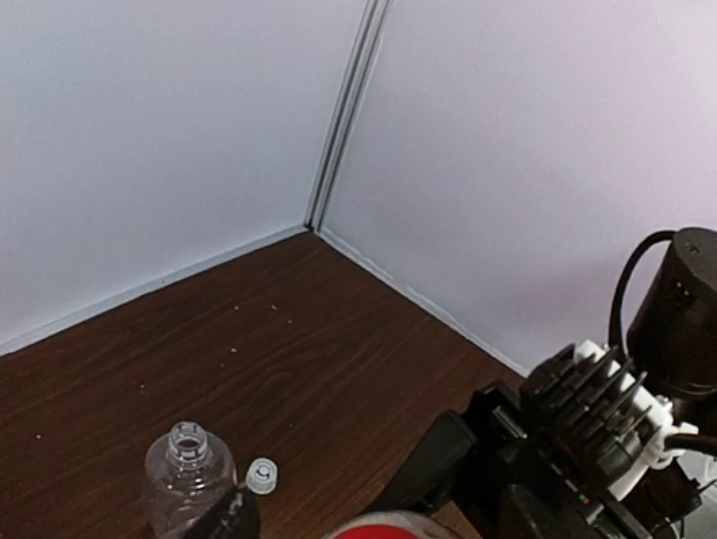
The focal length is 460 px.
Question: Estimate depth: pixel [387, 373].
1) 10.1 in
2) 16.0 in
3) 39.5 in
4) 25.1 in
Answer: 4

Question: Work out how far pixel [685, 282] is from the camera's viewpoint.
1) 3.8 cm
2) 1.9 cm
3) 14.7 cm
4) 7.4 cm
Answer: 3

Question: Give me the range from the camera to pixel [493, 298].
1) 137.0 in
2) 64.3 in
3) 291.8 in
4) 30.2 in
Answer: 4

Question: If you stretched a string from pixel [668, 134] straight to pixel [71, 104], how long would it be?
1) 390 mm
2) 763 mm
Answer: 2

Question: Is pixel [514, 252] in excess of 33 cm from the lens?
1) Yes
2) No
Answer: 1

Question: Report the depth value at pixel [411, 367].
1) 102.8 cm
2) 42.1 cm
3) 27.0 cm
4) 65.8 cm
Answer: 4

